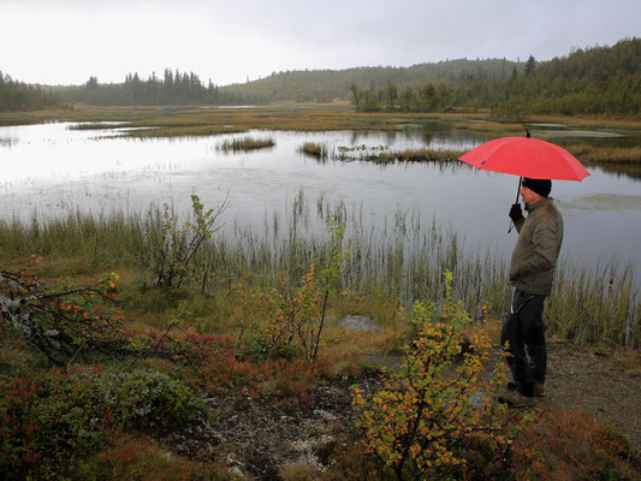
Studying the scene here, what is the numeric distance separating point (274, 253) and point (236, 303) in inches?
139

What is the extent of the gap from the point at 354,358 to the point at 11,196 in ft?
57.3

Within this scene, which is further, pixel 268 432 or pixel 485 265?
pixel 485 265

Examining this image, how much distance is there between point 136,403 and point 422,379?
2493 millimetres

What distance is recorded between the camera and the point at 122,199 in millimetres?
16936

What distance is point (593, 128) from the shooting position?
53.2 meters

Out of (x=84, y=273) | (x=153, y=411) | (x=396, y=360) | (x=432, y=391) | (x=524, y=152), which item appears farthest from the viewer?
(x=84, y=273)

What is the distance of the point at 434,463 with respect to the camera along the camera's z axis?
3.07 m

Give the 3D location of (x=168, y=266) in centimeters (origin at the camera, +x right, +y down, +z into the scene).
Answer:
(-292, 50, 816)

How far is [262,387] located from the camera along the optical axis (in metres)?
4.75

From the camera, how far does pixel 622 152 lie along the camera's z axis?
28565mm

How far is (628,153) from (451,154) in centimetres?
1138

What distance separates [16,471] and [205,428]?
5.01 ft

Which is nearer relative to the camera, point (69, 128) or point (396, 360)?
point (396, 360)

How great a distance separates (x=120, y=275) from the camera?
899cm

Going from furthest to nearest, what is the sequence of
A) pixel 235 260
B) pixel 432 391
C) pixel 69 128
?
pixel 69 128 > pixel 235 260 > pixel 432 391

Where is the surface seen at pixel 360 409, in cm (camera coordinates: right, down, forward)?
(42, 180, 452)

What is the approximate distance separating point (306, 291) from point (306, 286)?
0.27 ft

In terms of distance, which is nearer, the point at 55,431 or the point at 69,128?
the point at 55,431

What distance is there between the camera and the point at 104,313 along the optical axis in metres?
6.35

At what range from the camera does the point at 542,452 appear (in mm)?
3872

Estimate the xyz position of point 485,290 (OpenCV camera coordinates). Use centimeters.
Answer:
(354, 107, 915)

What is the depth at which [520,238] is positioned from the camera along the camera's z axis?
4580mm
